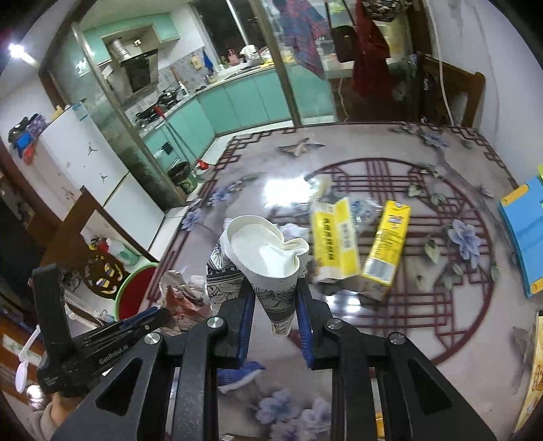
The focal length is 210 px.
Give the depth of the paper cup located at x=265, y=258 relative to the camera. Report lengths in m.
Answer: About 0.111 m
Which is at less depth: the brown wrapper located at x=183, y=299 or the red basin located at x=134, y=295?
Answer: The brown wrapper
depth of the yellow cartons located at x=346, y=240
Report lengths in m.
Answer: About 0.275 m
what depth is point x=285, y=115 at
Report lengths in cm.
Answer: About 237.8 cm
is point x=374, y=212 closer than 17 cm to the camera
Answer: No
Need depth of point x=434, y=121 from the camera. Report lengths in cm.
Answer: About 60.5 cm
